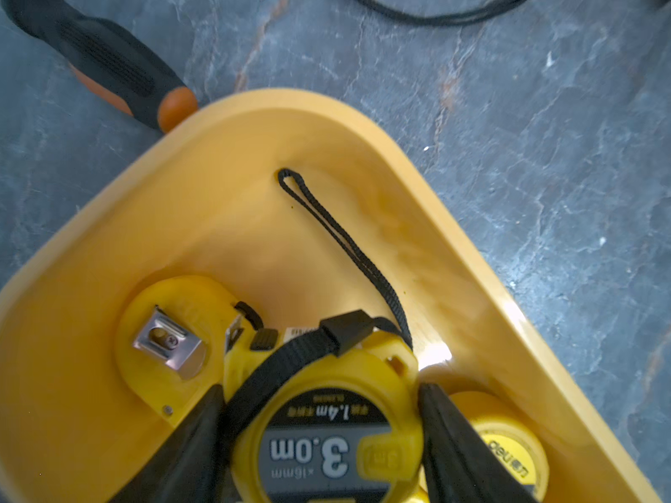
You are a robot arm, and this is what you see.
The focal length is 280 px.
Question: Looking at this photo, would you say the spot at pixel (346, 49) is nearer to the camera than the yellow tape measure at (329, 440)?
Answer: No.

Question: Looking at this photo, would you say the spot at pixel (592, 261) is nearer to the camera than the spot at pixel (189, 448)?
Answer: No.

Question: Looking at this photo, would you say the spot at pixel (251, 207) is nearer to the camera than the spot at pixel (9, 311)?
Answer: No.

Question: Looking at this photo, would you say the spot at pixel (354, 377) is nearer to the camera than the spot at pixel (92, 311)?
Answer: Yes.

